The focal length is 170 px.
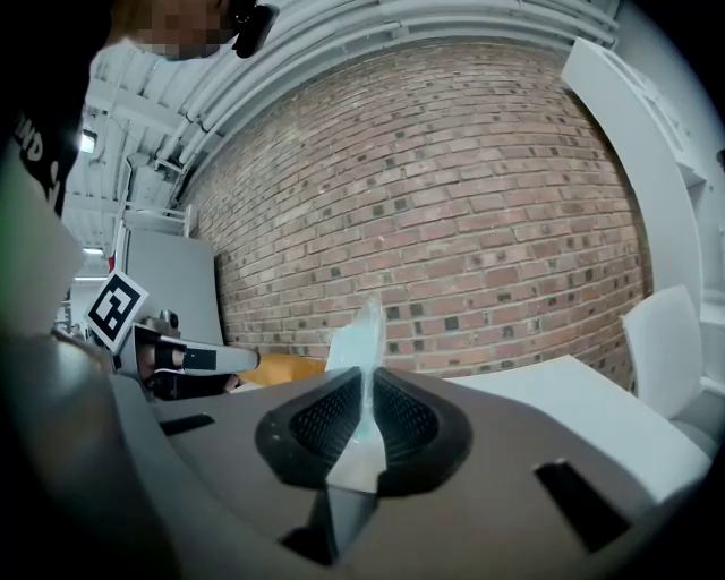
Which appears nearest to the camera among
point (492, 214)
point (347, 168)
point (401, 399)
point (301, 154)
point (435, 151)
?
point (401, 399)

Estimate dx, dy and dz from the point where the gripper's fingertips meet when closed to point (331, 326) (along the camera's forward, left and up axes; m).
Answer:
(0.519, 0.126, -0.103)

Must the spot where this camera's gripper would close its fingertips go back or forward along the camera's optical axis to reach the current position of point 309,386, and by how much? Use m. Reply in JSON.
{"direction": "back", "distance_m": 0.037}

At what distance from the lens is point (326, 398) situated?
0.217ft

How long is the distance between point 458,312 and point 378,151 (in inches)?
25.19

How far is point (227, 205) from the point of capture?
2.915 ft

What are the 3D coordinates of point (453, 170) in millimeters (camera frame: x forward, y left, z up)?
(468, -289, 383)

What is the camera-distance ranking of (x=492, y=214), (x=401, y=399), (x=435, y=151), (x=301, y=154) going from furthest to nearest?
(x=301, y=154) > (x=435, y=151) > (x=492, y=214) > (x=401, y=399)

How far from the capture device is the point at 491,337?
0.444 m

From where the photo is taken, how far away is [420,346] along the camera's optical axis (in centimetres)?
51.8

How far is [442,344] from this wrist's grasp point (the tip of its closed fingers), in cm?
47.8

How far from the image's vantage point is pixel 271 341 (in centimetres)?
74.1

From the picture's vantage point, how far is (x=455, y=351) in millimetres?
480

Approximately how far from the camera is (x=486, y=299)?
0.450 metres

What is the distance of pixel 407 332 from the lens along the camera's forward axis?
0.532 metres

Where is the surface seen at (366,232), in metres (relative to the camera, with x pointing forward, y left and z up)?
(0.572, 0.001, 0.182)

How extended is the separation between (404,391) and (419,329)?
1.572 feet

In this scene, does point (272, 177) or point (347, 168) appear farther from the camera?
point (272, 177)

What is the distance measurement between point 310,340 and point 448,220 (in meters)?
0.667

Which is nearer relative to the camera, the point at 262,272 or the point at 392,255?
the point at 392,255

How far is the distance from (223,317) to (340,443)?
1225 mm

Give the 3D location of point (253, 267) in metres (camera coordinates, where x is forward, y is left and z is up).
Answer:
(0.775, 0.579, 0.090)

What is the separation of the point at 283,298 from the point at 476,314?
2.415 feet

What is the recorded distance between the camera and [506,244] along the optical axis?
0.424m

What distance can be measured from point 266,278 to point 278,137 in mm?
824

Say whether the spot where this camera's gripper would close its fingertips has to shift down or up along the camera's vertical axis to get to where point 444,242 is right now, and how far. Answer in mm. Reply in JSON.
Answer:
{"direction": "up", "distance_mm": 184}

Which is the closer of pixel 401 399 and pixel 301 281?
pixel 401 399
